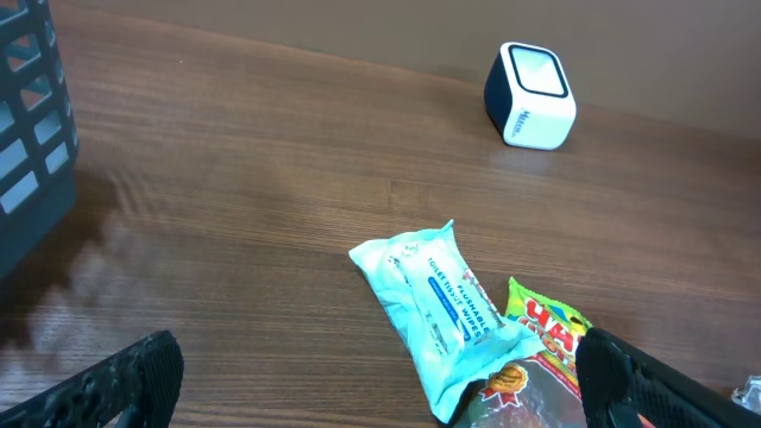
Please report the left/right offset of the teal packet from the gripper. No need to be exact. Best guess: 2 inches right.
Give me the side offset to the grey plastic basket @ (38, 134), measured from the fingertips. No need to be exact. Around 8 inches left.
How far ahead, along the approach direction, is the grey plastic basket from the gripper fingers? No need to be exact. The grey plastic basket: 6 inches.
